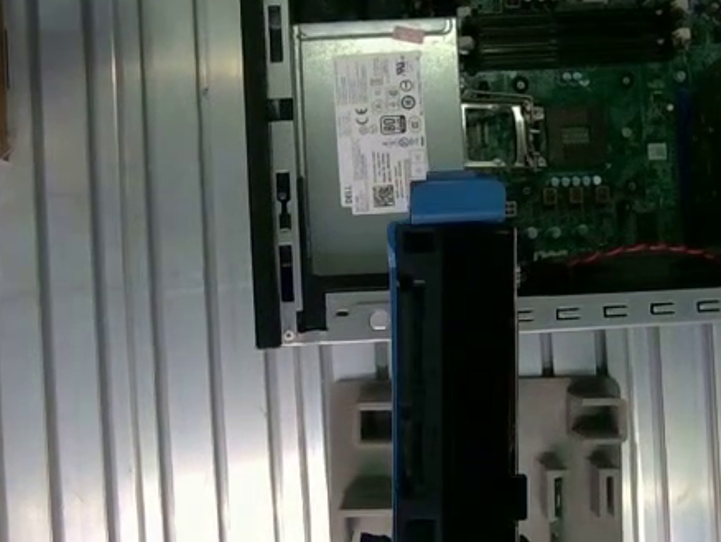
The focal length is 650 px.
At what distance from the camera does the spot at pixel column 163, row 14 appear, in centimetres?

48.7

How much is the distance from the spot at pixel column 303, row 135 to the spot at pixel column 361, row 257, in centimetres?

6.4

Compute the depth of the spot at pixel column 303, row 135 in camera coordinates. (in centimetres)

31.5

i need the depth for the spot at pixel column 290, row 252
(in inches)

12.0

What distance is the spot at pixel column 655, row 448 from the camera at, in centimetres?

45.2

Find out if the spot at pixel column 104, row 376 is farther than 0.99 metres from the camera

No.

